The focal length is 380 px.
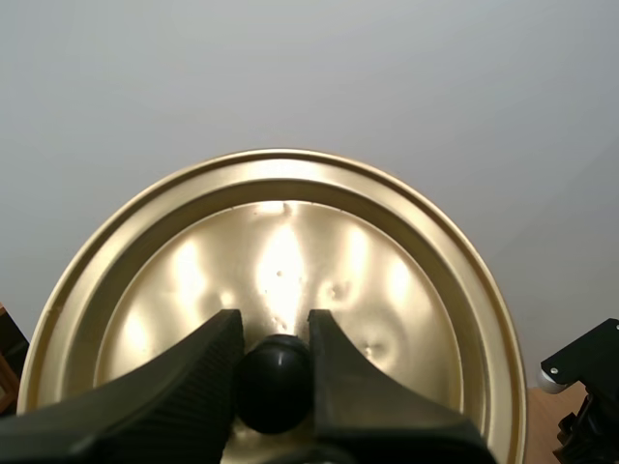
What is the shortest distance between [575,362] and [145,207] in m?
0.43

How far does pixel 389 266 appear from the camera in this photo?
15.0 centimetres

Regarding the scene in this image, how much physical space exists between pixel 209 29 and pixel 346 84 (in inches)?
6.16

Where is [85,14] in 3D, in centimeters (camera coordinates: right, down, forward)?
(-23.7, -22.3, 38.3)

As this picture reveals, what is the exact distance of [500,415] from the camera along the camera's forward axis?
0.13m

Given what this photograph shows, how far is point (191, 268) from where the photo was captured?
148 millimetres

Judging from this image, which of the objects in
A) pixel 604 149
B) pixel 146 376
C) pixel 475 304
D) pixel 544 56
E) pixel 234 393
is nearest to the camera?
pixel 146 376

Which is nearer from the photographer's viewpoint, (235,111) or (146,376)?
(146,376)

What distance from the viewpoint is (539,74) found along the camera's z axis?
1.370 feet

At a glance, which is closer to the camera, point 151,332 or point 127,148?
point 151,332

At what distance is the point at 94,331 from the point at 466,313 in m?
0.14

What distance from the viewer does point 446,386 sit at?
13.9 centimetres

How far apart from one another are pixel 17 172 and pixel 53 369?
43.5cm

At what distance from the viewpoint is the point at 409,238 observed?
5.82 inches

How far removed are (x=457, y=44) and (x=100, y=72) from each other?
1.283 feet

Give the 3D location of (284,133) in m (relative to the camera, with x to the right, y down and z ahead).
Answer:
(-0.037, -0.113, 0.439)

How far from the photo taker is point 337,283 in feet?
0.48

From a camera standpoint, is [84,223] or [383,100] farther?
[84,223]

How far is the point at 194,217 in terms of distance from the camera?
0.15 m

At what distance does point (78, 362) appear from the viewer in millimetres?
134

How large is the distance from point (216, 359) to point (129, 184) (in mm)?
425

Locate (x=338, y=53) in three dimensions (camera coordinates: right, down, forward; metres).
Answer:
(0.024, -0.193, 0.406)

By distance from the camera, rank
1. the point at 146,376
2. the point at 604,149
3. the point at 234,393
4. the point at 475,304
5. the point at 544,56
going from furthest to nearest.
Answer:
the point at 604,149 → the point at 544,56 → the point at 475,304 → the point at 234,393 → the point at 146,376
